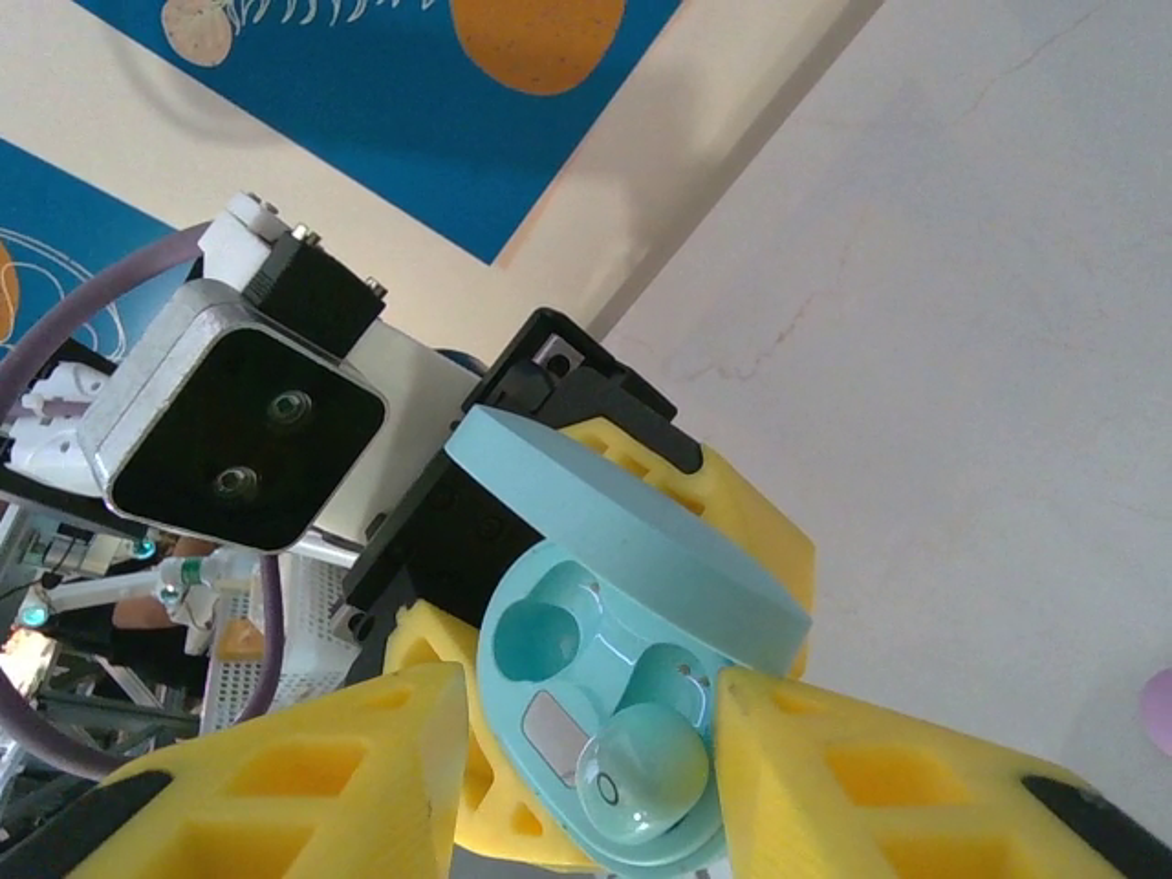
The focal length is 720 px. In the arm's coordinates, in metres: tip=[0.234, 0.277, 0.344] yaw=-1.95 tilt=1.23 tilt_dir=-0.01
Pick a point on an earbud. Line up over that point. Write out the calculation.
Earbud: pixel (645, 764)
Spot straight below the gripper: (613, 702)
Gap right in the image ≈ 0.006 m
Gap up in the image ≈ -0.008 m
Image right, in the arm's axes = (cos(yaw), sin(yaw)) = (cos(-1.95), sin(-1.95)) = (-0.370, -0.929)
Image up, in the arm's axes = (-sin(yaw), cos(yaw)) = (0.929, -0.370)
Move = gap right × image right + gap up × image up = 0.006 × (-0.370, -0.929) + (-0.008) × (0.929, -0.370) = (-0.010, -0.003) m
Target = tip + move = (0.234, 0.277) + (-0.010, -0.003) = (0.224, 0.274) m
Distance to move = √((-0.010)² + (-0.003)²) = 0.010 m
Lined up before the move (within 0.02 m)? 0.010 < 0.02, so yes
